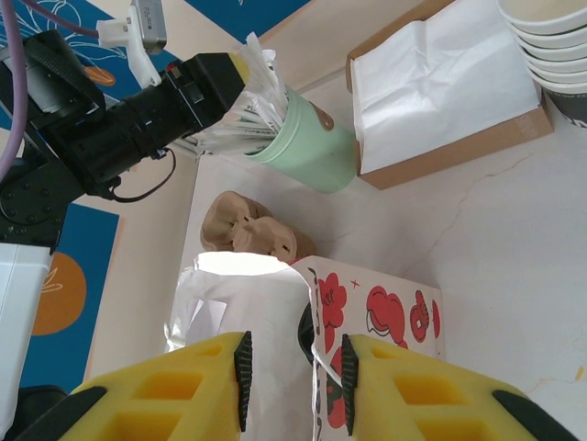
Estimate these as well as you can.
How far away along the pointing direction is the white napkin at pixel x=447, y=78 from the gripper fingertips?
Approximately 0.385 m

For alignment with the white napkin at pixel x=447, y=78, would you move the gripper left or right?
Right

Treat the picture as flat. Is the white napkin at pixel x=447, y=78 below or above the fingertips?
Above

